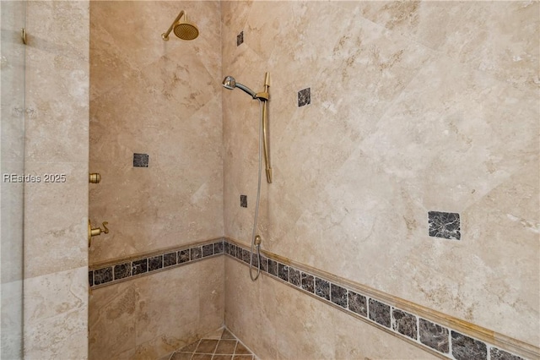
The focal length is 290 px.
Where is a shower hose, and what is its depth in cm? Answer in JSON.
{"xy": [256, 207], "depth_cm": 173.7}
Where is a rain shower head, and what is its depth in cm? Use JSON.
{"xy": [182, 29], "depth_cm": 160.3}
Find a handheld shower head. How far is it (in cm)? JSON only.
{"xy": [239, 85], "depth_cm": 156.0}
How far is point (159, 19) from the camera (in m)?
1.842
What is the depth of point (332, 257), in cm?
136.6
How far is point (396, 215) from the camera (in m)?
1.154
